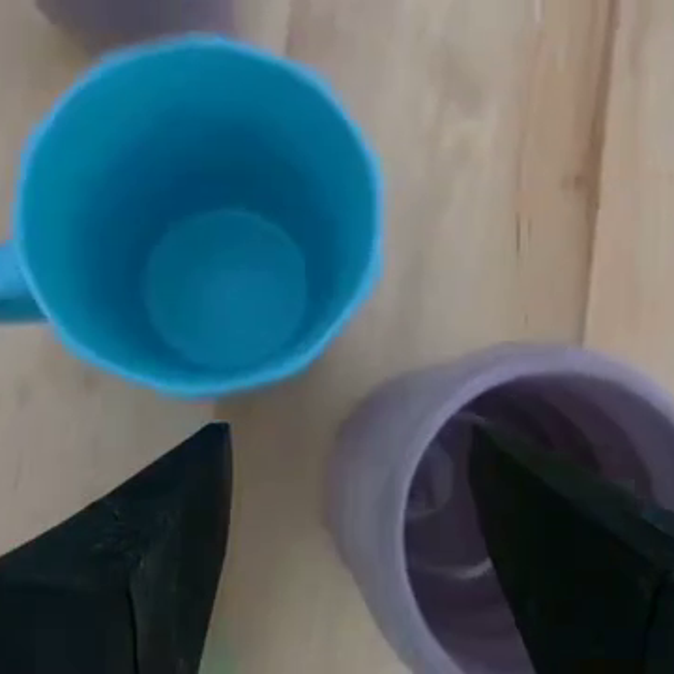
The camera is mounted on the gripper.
Prompt: Rotate this image 180 degrees: would the lilac ribbed mug @ x=556, y=394 then appear higher than the blue mug @ x=190, y=255?
Response: Yes

Prompt: If the picture were flipped upside down, would the lilac ribbed mug @ x=556, y=394 be above the blue mug @ x=190, y=255?
Response: Yes

Prompt: Where should a highlight box go to cover the blue mug @ x=190, y=255, left or right?
Response: Left

Prompt: With the camera turned upside down around its lens axis, which side of the lilac ribbed mug @ x=556, y=394 would the blue mug @ x=190, y=255 be on, left or right?
Response: Right

Prompt: Someone says the blue mug @ x=190, y=255 is nearer to the camera than the lilac ribbed mug @ x=556, y=394. Are they right?
Response: No

